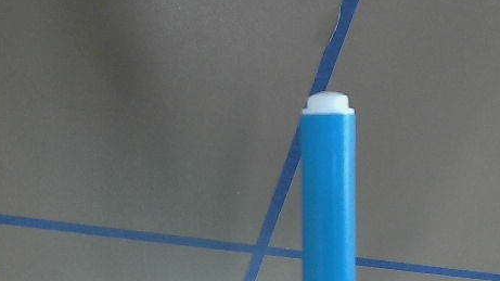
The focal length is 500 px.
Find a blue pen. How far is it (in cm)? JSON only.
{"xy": [329, 125], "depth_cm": 13.0}
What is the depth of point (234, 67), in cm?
32.0
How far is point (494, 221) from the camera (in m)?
0.42
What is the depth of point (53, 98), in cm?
32.1
